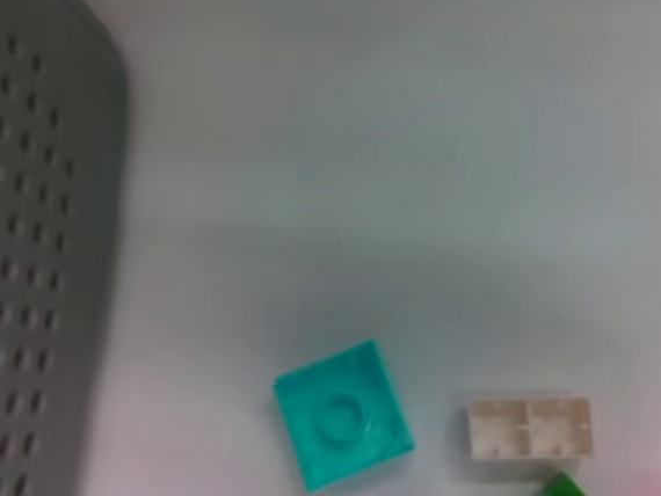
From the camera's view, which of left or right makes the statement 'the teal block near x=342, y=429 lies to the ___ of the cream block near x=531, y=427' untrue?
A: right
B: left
A
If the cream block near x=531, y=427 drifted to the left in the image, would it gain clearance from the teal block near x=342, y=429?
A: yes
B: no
B
